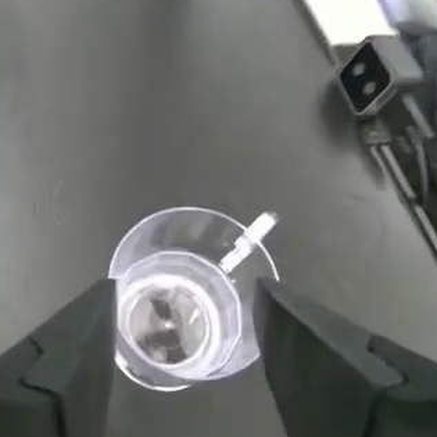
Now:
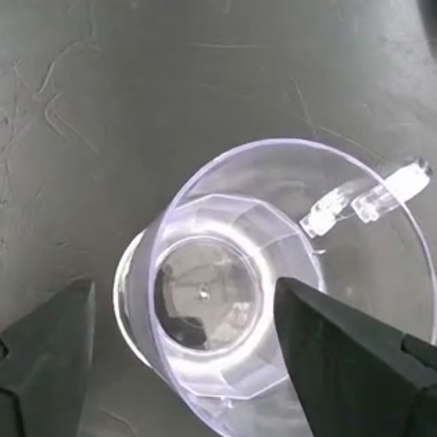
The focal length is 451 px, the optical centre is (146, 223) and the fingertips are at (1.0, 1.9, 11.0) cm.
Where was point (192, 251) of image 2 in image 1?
[160, 298]
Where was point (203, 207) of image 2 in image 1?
[157, 263]
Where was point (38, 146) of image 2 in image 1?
[51, 237]
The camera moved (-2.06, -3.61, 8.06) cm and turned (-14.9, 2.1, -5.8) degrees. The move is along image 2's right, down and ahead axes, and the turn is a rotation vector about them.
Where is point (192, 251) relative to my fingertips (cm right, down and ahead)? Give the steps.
In image 1: (160, 298)
Lens distortion: small
Corrected for the turn = (160, 298) rotated by (14.9, -2.1, 5.8) degrees = (142, 180)
Parallax in y = 180 - 251 = -71 px
Pixels from centre = 180 - 223 = -43 px
Depth = (focal length * move down - pixels from centre * move ahead) / parallax = (451 * (-3.61) - (-43) * 8.06) / (-71) = (-1628.11 - (-346.58)) / (-71) = -1281.53 / (-71) = 18.0 cm
Right of the camera = (x - centre x) * depth / focal length = (192 - 146) * 18.0 / 451 = 1.8 cm
Down from the camera = (y - centre y) * depth / focal length = (251 - 223) * 18.0 / 451 = 1.1 cm
Offset = (right, down, depth) - fingertips = (1.8, 1.1, 18.0) - (1.0, 1.9, 11.0) = (0.8, -0.8, 7.0) cm
If I closed now, would that point be between the fingertips? no
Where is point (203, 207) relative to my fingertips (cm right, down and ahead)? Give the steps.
In image 1: (157, 263)
Lens distortion: small
Corrected for the turn = (157, 263) rotated by (14.9, -2.1, 5.8) degrees = (142, 145)
Parallax in y = 145 - 207 = -62 px
Pixels from centre = 145 - 223 = -78 px
Depth = (focal length * move down - pixels from centre * move ahead) / parallax = (451 * (-3.61) - (-78) * 8.06) / (-62) = (-1628.11 - (-628.68)) / (-62) = -999.43 / (-62) = 16.1 cm
Right of the camera = (x - centre x) * depth / focal length = (203 - 146) * 16.1 / 451 = 2.0 cm
Down from the camera = (y - centre y) * depth / focal length = (207 - 223) * 16.1 / 451 = -0.6 cm
Offset = (right, down, depth) - fingertips = (2.0, -0.6, 16.1) - (1.0, 1.9, 11.0) = (1.0, -2.5, 5.1) cm
If I closed now, would that point be between the fingertips? no
